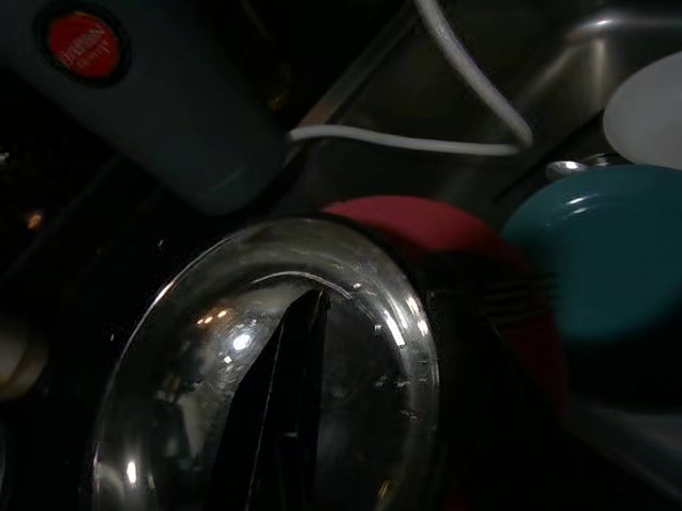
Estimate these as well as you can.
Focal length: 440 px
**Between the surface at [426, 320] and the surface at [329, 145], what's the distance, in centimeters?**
Straight line: 31.9 cm.

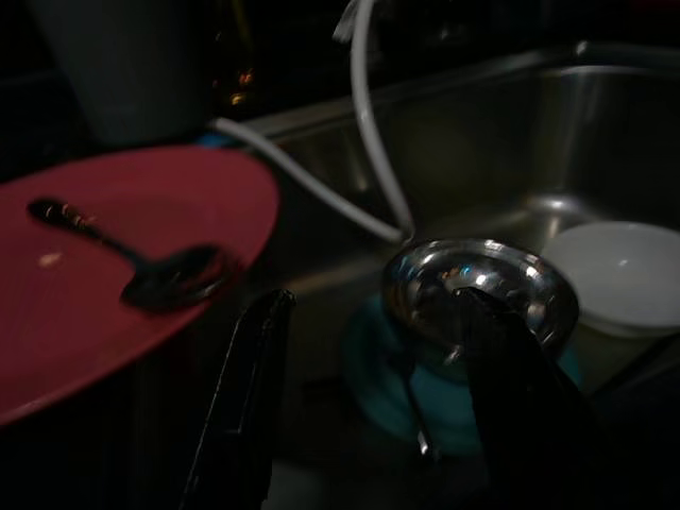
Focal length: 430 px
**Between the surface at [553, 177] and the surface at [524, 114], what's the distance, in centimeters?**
Straight line: 9.1 cm.

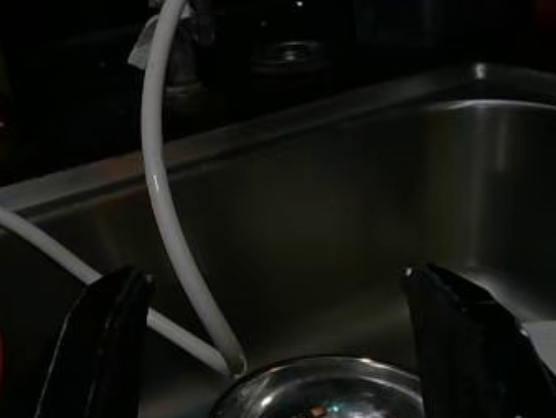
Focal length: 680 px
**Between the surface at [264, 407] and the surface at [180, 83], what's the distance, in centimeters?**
Straight line: 24.0 cm.

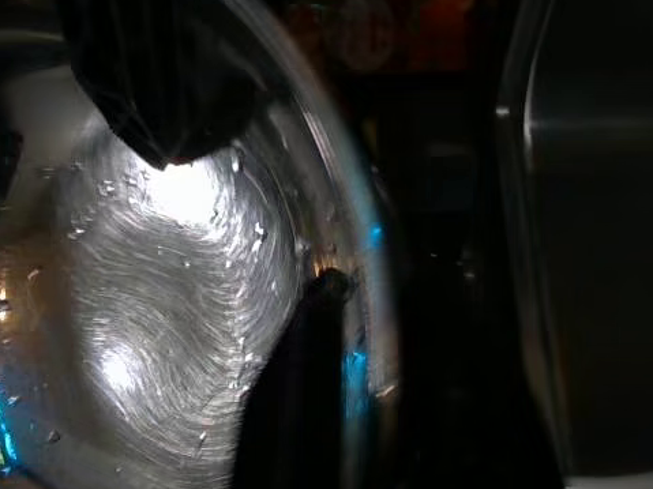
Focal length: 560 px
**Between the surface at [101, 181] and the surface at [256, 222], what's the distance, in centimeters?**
Straight line: 4.6 cm.

